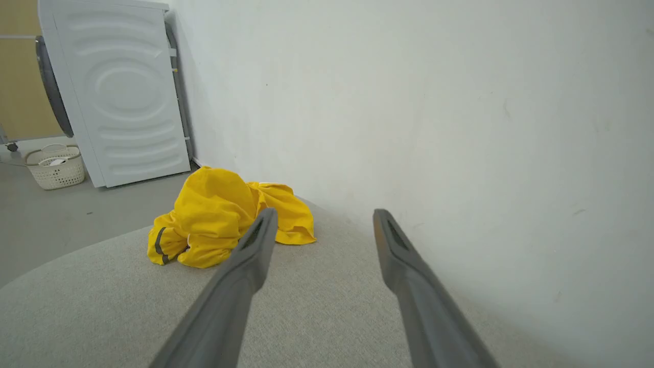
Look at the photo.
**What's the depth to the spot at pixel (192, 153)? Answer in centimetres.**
About 158.2 cm

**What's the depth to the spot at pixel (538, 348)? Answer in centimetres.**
About 26.2 cm

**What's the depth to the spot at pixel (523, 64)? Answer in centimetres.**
About 29.5 cm

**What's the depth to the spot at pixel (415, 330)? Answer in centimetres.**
About 6.4 cm

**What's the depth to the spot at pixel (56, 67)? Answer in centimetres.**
About 99.6 cm

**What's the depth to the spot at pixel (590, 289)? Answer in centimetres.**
About 29.6 cm

